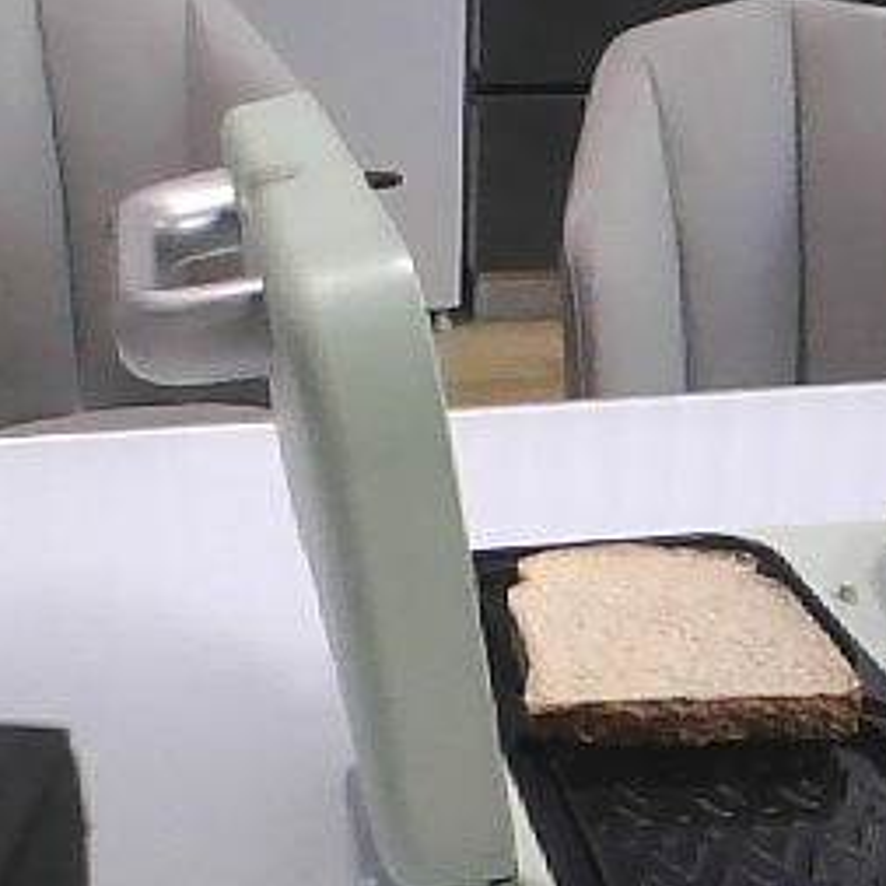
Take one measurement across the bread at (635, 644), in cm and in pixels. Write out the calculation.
Real span ≈ 10.3 cm
Opposite edges: (520, 644), (835, 644)
Span in pixels = 835 − 520 = 315 px
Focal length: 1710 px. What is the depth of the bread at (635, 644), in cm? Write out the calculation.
Depth = focal length × real span / span in pixels = 1710 × 10.3 / 315 = 55.9 cm
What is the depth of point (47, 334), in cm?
174.3
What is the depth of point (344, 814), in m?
0.598
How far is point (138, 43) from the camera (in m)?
1.720
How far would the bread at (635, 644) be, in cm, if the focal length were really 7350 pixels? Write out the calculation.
Depth = focal length × real span / span in pixels = 7350 × 10.3 / 315 = 240.3 cm
